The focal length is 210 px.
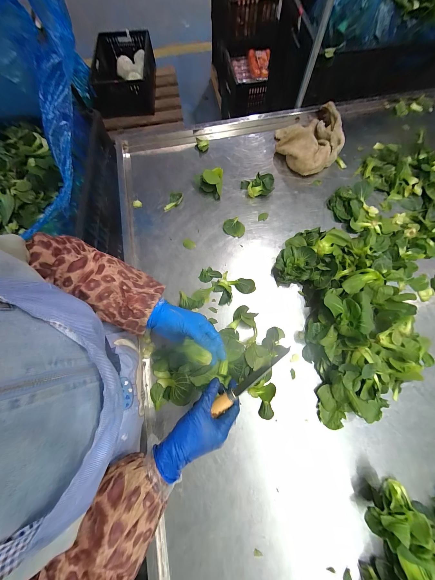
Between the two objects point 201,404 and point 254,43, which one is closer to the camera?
point 201,404

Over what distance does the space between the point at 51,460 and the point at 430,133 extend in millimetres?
1095

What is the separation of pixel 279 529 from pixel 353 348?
347mm

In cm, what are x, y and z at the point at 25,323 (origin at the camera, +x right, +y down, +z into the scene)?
(-16.6, 2.9, 18.6)

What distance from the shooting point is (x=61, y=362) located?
197mm

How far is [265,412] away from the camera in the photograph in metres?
0.414

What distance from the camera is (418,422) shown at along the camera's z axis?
418mm

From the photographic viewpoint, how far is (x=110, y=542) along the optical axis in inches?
9.16

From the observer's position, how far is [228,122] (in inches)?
25.11

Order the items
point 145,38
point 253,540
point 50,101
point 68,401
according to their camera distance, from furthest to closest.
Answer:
point 145,38, point 50,101, point 253,540, point 68,401

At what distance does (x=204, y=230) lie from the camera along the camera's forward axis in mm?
549

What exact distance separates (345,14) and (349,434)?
0.902 metres

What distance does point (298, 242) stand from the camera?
0.503 metres

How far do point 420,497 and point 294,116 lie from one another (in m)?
0.938

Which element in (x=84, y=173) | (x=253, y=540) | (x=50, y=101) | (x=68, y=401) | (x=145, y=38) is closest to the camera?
(x=68, y=401)

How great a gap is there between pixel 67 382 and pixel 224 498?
38.0cm

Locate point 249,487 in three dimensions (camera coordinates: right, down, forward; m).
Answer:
(0.059, 0.361, 0.392)

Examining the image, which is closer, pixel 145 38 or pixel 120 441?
pixel 120 441

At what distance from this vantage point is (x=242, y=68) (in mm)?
1232

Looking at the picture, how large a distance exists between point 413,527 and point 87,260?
677 mm

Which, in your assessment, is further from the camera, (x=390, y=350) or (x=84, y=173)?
(x=84, y=173)

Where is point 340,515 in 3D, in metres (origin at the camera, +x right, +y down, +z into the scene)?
(0.221, 0.404, 0.384)

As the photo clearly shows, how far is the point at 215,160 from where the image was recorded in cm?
62.6
